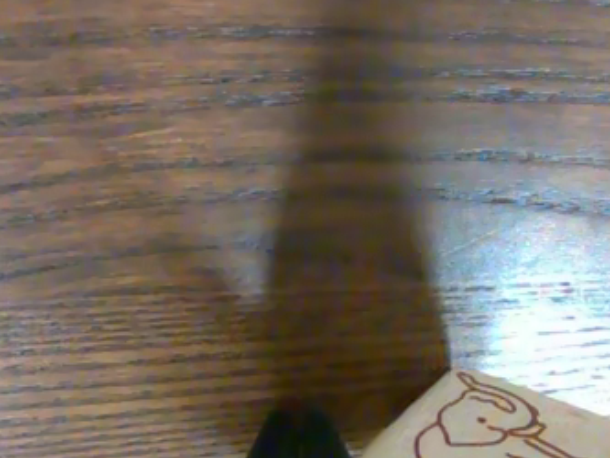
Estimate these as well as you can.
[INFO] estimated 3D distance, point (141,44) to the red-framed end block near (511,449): 7.4 cm
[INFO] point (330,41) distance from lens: 8.1 cm
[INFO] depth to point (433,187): 9.2 cm
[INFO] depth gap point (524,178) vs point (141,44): 2.1 cm
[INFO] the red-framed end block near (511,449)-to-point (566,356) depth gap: 2.7 cm
